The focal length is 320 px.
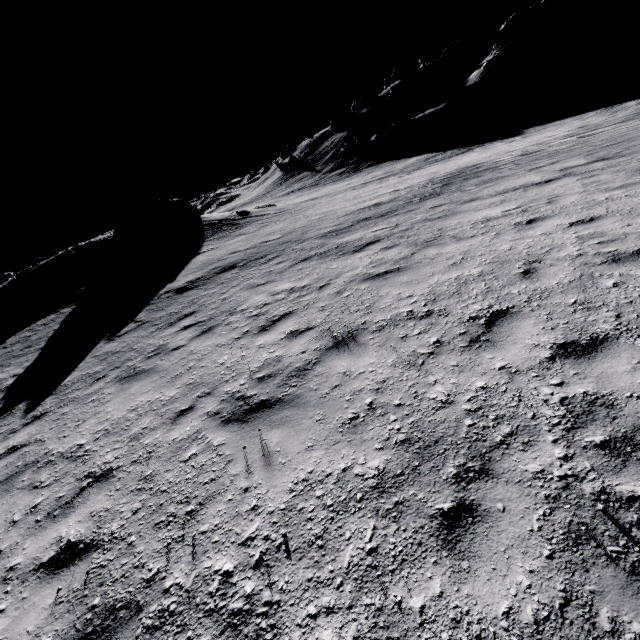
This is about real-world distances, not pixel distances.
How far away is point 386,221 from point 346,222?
266 cm

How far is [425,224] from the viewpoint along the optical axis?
951cm

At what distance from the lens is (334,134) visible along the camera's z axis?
227 ft

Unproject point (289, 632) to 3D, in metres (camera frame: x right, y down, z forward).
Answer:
(-0.21, 2.11, 2.16)

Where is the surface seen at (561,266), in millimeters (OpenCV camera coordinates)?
(3664, -812, 4855)

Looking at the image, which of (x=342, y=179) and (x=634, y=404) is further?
(x=342, y=179)

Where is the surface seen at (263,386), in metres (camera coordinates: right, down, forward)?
(-0.86, 1.01, 4.88)

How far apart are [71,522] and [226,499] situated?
213cm

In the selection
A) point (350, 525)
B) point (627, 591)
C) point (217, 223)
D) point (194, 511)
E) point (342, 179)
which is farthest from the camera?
point (342, 179)

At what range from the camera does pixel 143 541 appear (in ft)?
10.5

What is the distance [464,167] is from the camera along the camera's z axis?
64.0 feet

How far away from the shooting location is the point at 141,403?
19.0 feet

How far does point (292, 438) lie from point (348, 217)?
12.8 meters

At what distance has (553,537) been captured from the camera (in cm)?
211

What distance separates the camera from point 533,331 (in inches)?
151

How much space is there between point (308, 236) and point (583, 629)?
13.2 meters

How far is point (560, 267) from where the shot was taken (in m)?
4.84

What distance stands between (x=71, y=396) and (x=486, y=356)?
8564 millimetres

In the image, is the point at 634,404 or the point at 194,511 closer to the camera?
the point at 634,404

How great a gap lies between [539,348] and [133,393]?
266 inches

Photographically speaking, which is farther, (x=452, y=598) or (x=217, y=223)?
(x=217, y=223)

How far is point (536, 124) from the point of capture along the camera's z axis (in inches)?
1261

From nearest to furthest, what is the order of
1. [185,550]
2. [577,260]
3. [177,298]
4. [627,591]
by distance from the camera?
[627,591] → [185,550] → [577,260] → [177,298]
